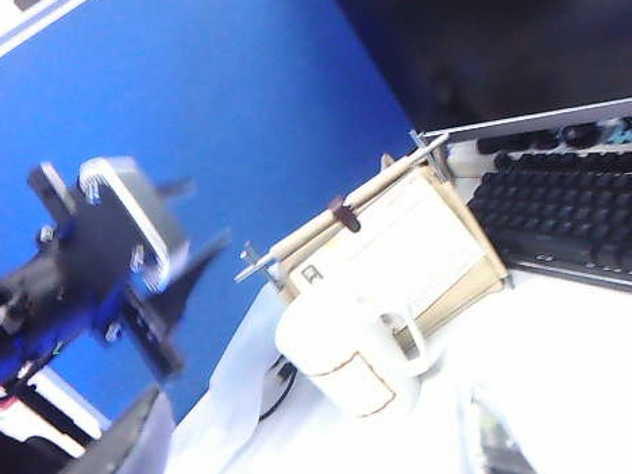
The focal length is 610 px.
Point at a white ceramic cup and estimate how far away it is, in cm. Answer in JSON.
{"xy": [332, 332], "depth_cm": 49.9}
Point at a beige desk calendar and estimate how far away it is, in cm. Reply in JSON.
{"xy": [420, 249], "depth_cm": 60.0}
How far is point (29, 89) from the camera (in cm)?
62.3
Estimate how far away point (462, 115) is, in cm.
58.6
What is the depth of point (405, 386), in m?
0.541
